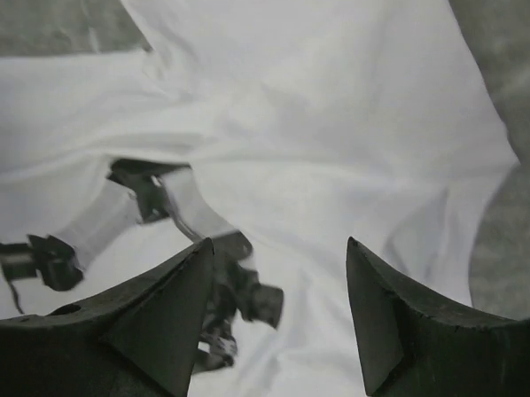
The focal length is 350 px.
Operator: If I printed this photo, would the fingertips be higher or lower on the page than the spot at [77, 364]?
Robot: higher
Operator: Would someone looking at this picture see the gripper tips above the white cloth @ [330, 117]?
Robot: no
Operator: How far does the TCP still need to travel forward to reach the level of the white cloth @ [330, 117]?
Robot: 5.1 in
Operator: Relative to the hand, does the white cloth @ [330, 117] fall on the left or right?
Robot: right
